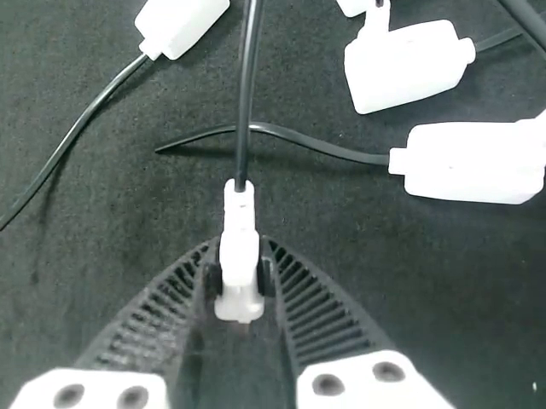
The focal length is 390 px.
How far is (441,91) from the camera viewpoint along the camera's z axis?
0.588ft

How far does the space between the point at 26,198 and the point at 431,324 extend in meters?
0.219

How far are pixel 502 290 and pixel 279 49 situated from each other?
155 mm

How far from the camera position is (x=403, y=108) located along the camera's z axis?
0.183 metres

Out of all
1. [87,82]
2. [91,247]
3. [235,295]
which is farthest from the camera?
[87,82]

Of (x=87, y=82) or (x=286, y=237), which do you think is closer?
(x=286, y=237)

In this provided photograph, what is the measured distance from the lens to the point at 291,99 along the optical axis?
0.651 feet

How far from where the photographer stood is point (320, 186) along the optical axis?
0.601 ft

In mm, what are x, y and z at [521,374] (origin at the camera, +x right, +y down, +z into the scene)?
(96, 67, 146)

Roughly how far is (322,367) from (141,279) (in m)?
0.137

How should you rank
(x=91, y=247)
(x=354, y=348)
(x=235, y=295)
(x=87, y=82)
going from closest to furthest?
(x=354, y=348), (x=235, y=295), (x=91, y=247), (x=87, y=82)

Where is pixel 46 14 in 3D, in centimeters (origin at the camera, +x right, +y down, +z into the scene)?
(-14.7, -12.2, 25.7)

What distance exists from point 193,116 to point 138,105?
3.5 cm

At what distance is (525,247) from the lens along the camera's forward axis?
6.17 inches

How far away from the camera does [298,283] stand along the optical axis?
0.108 meters

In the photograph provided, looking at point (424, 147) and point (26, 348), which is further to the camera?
point (26, 348)

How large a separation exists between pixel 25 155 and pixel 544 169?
0.864 feet

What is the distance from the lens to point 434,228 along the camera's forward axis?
0.546ft

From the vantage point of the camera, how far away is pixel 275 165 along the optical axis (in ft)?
0.627

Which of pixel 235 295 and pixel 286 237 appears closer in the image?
pixel 235 295

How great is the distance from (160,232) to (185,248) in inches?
0.66

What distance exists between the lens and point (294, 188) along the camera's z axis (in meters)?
0.186

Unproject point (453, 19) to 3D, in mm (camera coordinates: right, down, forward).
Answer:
(90, -87, 189)
